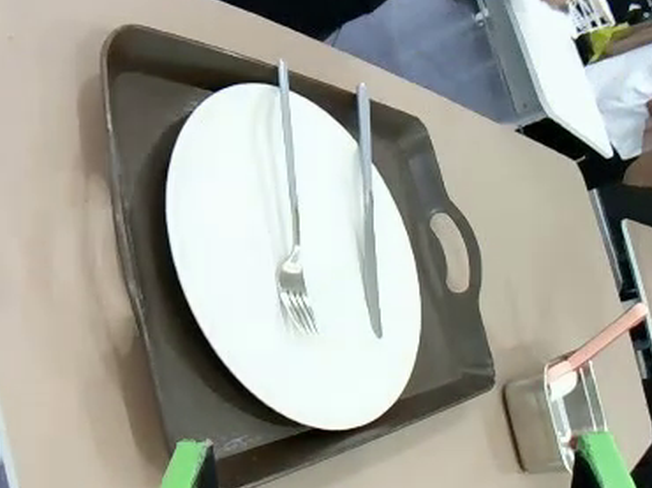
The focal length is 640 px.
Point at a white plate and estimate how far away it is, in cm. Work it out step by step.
Location: (335, 379)
Edge pixels: (212, 95), (374, 418)
Size in the image = √((374 − 212)² + (418 − 95)²) = 361 px
Real size ≈ 25.0 cm
Depth = focal length × real size / size in the image = 640 × 25.0 / 361 = 44.3 cm
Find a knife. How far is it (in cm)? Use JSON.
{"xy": [362, 90], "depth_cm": 54.2}
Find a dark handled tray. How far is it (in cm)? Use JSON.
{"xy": [159, 73], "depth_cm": 39.7}
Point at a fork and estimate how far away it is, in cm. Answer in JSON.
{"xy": [291, 279], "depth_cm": 43.4}
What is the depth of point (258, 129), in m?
0.440
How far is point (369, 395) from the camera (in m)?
0.456
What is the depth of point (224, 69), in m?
0.428
